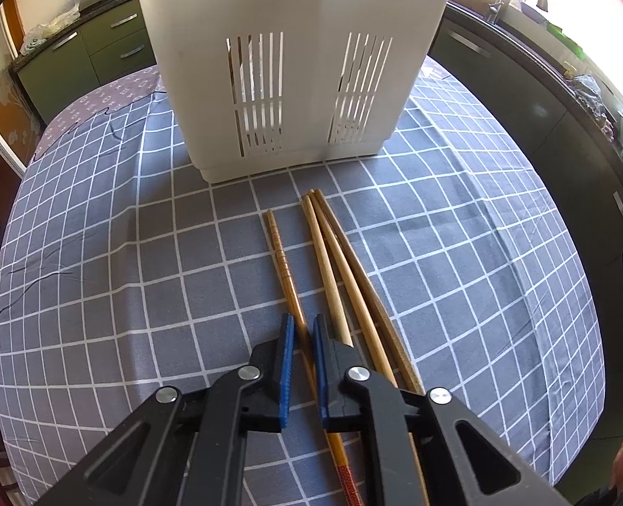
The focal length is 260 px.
Give me the range from the camera to the surface at (405,337). (in cm) 13.0 centimeters.
Give me the range from the camera to the surface at (257,84). (in cm) 10.1 centimeters.
Give me the range from the camera to the surface at (463,121). (in cm) 22.6 centimeters.
Give me the range from the camera to the surface at (267,323). (in cm) 12.6 centimeters.
Give me the range from the camera to the surface at (373,333). (in cm) 12.5 centimeters.
Give me the range from the camera to the surface at (482,183). (in cm) 18.7 centimeters.
Work out how far the surface at (436,139) is from the camera's viewpoint. (in cm) 19.8 centimeters.
If I drew a straight line from the surface at (257,84) to the surface at (267,323), how long would it be in cm? 11.5 centimeters.
